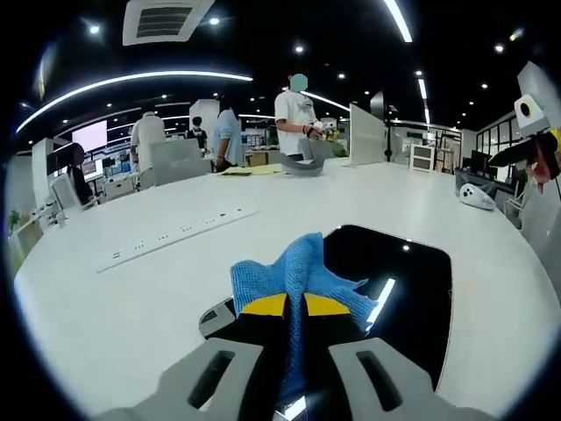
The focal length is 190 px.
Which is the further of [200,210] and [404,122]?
[404,122]

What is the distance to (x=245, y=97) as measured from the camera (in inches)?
192.89

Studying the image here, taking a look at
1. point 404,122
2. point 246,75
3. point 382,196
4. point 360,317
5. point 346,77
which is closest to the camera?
point 360,317

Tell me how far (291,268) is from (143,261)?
7.36 inches

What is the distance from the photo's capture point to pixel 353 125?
0.907m

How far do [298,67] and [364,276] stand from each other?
4.875m

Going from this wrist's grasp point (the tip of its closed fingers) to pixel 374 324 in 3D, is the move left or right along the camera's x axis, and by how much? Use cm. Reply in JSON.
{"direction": "right", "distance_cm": 6.0}

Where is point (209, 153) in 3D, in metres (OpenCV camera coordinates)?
(-1.763, -1.312, 3.552)

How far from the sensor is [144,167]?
1471 millimetres

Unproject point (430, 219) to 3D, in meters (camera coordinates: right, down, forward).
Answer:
(0.260, 0.009, 0.273)

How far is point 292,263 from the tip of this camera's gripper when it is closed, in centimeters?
1.9

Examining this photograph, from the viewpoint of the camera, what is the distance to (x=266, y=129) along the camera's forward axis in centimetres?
553.7

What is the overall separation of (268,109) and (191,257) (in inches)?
247.24

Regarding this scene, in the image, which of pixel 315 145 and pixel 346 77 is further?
pixel 346 77

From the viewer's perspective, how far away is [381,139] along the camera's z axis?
52.29 inches

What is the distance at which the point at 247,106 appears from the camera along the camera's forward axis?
5.169 meters

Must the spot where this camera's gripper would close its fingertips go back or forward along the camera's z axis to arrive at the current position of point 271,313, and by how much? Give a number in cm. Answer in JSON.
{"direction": "back", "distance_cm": 4.5}

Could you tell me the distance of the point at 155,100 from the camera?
11.144 feet

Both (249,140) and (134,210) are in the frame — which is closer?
(134,210)

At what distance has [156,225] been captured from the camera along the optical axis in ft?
0.885

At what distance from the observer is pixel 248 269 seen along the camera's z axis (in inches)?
4.99

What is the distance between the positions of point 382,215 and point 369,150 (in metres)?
1.039

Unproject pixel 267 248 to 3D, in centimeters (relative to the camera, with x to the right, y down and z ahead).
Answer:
(-2.7, 3.9, 21.0)

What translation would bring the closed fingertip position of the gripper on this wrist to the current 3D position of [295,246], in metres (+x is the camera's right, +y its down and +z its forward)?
(0.006, -0.025, 0.027)

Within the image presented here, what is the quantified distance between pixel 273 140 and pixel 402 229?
582.2 cm

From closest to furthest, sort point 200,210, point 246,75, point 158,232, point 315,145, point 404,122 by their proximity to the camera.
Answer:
1. point 158,232
2. point 200,210
3. point 315,145
4. point 246,75
5. point 404,122

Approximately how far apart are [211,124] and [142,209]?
549.9 centimetres
